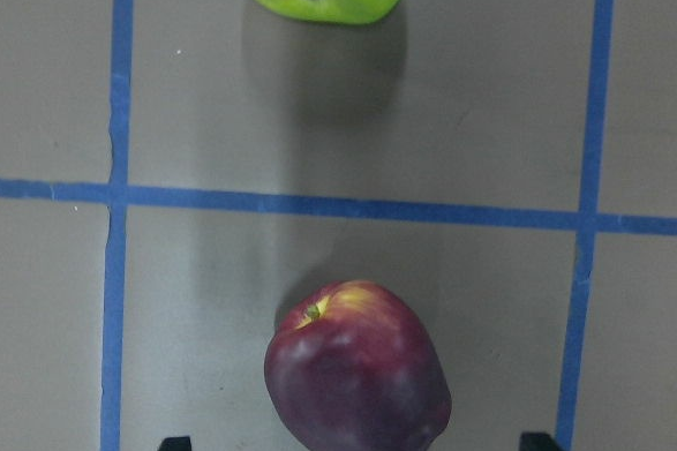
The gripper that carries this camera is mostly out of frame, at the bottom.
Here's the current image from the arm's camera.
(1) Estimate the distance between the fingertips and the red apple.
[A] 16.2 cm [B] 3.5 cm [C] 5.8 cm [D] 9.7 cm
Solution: C
